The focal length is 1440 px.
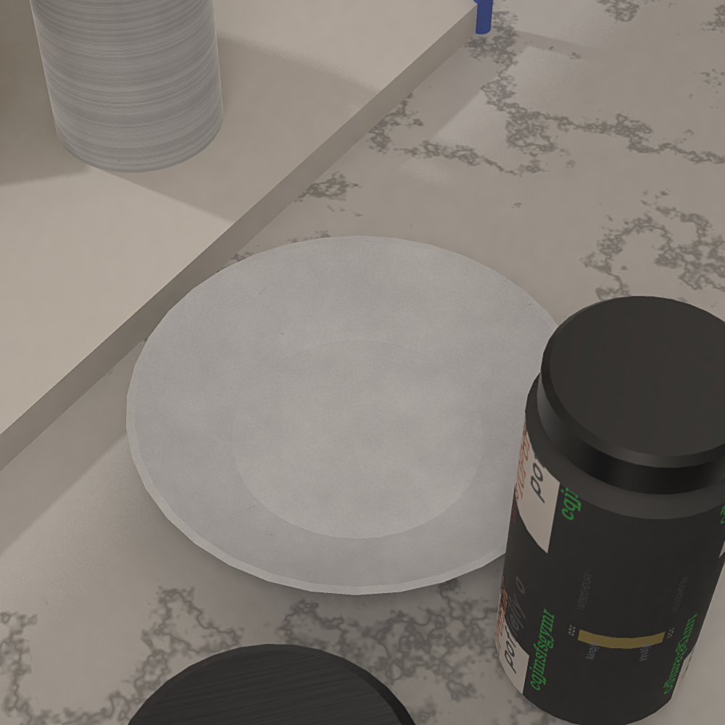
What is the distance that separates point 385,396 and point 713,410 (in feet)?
0.631

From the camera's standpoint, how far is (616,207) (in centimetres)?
60.3

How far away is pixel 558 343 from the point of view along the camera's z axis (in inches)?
14.53

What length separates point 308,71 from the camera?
2.089ft

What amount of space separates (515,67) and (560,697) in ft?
1.090

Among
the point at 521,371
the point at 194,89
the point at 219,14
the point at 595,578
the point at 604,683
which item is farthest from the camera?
the point at 219,14

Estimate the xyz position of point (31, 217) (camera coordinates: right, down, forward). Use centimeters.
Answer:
(-13.2, -5.8, 57.5)

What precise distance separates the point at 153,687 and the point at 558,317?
0.705 feet

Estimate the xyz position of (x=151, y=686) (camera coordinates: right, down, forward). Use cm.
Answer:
(-6.7, 10.3, 45.7)

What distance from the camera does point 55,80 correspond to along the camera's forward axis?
1.877ft

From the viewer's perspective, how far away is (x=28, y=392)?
51.5 cm

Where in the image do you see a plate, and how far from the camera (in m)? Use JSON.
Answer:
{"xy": [341, 412], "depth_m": 0.525}

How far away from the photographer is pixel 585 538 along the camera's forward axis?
1.220ft

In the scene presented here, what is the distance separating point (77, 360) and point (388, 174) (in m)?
0.167

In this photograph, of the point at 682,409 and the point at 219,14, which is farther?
the point at 219,14

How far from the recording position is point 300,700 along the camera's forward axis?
13.11 inches

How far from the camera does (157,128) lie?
1.896 feet

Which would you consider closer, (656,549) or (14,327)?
(656,549)
